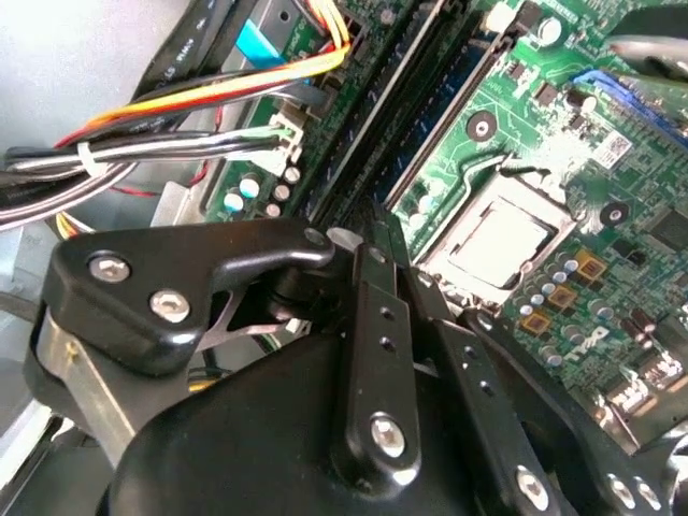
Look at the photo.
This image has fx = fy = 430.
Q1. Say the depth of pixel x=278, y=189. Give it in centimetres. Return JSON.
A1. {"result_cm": 16.9}

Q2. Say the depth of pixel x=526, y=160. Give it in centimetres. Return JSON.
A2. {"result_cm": 17.3}

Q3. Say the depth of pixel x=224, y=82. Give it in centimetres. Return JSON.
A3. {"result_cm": 11.2}

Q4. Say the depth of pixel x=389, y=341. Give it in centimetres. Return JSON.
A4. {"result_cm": 8.8}

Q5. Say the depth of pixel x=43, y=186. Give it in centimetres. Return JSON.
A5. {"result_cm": 12.1}

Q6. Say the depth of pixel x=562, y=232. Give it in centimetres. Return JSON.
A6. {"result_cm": 18.5}

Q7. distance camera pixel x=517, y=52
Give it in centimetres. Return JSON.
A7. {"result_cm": 15.3}

